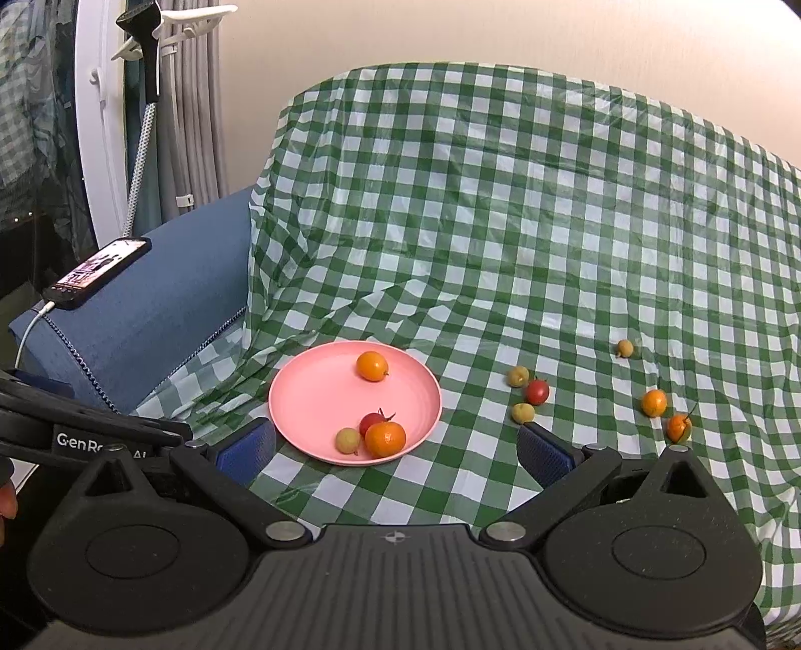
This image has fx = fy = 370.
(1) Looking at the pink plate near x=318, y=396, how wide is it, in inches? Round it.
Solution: It's about 8 in across.
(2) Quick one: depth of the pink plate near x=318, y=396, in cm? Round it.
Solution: Maybe 44 cm.
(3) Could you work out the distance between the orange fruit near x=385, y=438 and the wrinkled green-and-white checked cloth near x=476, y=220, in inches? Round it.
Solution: About 18 in apart.
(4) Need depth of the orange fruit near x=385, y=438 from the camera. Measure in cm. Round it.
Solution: Estimated at 35 cm.
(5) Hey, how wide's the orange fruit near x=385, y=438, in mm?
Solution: Best guess: 42 mm.
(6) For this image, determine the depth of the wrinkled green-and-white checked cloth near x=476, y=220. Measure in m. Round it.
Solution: About 0.66 m.
